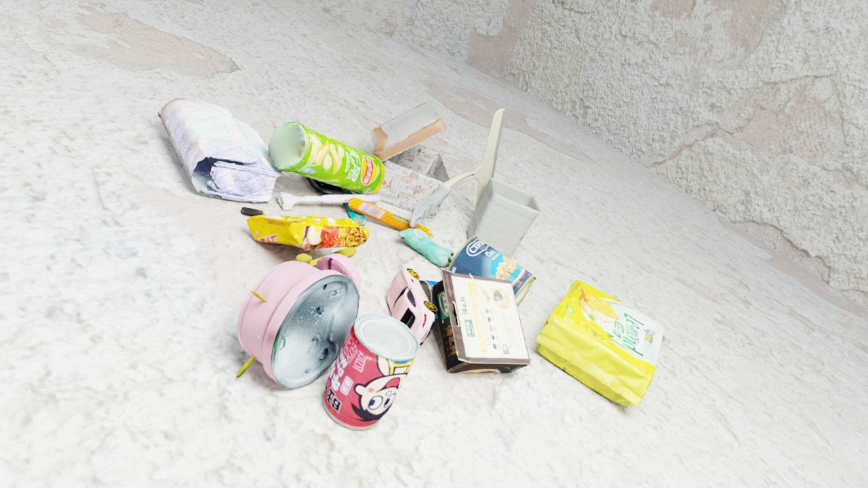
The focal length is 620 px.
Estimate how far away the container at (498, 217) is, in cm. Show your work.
Edges: (519, 189), (492, 246)
Actual span parallel to the image plane ≈ 11.3 cm
Span in the image = sqrt((519 - 492)^2 + (246 - 189)^2) = 63 px
Depth = focal length * actual span / span in the image = 620 * 11.3 / 63 = 111.2 cm
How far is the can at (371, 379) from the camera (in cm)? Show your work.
Edges: (394, 318), (344, 426)
Actual span parallel to the image plane ≈ 11.2 cm
Span in the image = sqrt((394 - 344)^2 + (426 - 318)^2) = 119 px
Depth = focal length * actual span / span in the image = 620 * 11.2 / 119 = 58.4 cm
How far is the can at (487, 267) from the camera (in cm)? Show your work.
Edges: (458, 250), (526, 293)
Actual span parallel to the image plane ≈ 12.0 cm
Span in the image = sqrt((526 - 458)^2 + (293 - 250)^2) = 80 px
Depth = focal length * actual span / span in the image = 620 * 12.0 / 80 = 93.0 cm
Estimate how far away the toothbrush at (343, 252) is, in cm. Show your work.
Edges: (295, 260), (356, 252)
Actual span parallel to the image plane ≈ 7.8 cm
Span in the image = sqrt((356 - 295)^2 + (260 - 252)^2) = 62 px
Depth = focal length * actual span / span in the image = 620 * 7.8 / 62 = 78.0 cm
